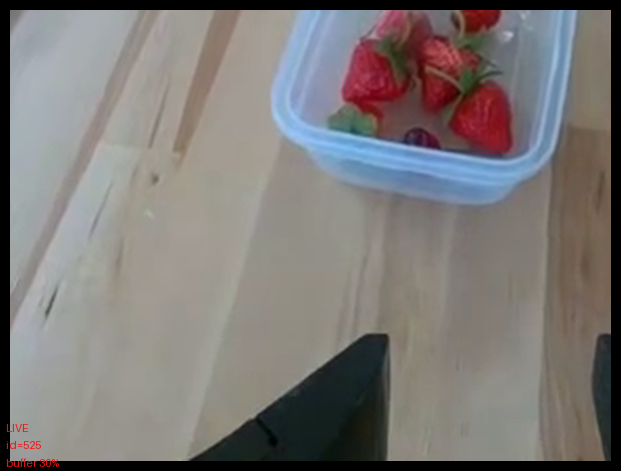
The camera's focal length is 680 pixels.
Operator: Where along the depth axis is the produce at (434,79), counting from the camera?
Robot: 326 millimeters.
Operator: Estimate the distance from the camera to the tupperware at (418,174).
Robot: 293 millimeters.
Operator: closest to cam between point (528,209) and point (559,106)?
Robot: Point (559,106).
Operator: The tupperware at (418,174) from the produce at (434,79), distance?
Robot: 60 millimeters.
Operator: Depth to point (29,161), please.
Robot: 345 millimeters.
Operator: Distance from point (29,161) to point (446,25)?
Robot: 217 millimeters.
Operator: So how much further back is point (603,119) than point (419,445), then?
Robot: 64 millimeters.
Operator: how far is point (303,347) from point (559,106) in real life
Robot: 144 millimeters.
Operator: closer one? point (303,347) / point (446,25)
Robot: Point (303,347).
